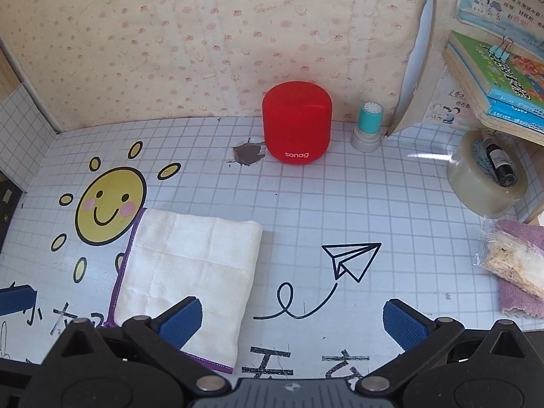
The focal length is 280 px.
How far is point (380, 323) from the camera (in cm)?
25.0
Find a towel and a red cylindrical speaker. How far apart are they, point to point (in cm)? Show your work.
Towel: at (188, 270), depth ≈ 25.8 cm
Red cylindrical speaker: at (297, 122), depth ≈ 26.7 cm
Gap across the image ≈ 18.2 cm
Depth gap = 26.7 - 25.8 = 0.9 cm
Straight-line distance = sqrt(gap across the image^2 + depth gap^2) = sqrt(18.2^2 + 0.9^2) = 18.2 cm
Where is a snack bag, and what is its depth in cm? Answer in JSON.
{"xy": [519, 263], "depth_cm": 22.7}
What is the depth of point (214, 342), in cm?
22.9
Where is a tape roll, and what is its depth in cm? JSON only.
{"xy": [485, 176], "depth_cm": 26.5}
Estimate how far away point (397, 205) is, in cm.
30.4
